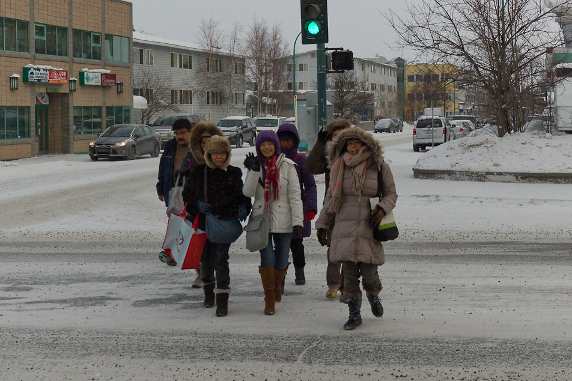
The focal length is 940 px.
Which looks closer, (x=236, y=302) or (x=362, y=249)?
(x=362, y=249)

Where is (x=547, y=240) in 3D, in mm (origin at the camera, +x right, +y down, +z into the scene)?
(3523, 676, 12552)

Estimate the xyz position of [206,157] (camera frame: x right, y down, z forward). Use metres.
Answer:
(-0.68, -0.28, 8.02)

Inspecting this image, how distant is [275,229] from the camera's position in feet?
26.4

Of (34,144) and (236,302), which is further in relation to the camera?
(34,144)

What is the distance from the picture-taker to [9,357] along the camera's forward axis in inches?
262

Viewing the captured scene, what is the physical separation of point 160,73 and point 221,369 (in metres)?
64.2

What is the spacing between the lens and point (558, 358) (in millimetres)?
6334

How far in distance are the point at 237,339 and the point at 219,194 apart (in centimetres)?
142

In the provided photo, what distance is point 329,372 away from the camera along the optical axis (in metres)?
6.12

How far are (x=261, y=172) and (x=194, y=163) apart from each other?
86 centimetres

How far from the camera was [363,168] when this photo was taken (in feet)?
24.0

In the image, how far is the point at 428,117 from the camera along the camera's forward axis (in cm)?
4479

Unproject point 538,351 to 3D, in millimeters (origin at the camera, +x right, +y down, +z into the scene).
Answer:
(1770, 1133, 6535)

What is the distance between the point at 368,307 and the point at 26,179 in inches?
788

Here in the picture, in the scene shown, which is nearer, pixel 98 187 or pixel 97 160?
pixel 98 187

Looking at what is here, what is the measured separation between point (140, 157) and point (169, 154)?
28.9 meters

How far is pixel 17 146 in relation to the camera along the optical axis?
41.9 m

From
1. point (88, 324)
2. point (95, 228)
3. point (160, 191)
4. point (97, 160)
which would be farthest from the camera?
point (97, 160)

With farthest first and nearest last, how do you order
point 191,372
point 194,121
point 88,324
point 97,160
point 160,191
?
point 194,121 → point 97,160 → point 160,191 → point 88,324 → point 191,372

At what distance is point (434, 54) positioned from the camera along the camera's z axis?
23.2 meters

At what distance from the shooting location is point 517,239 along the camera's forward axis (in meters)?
12.8

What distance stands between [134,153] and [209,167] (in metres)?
30.0
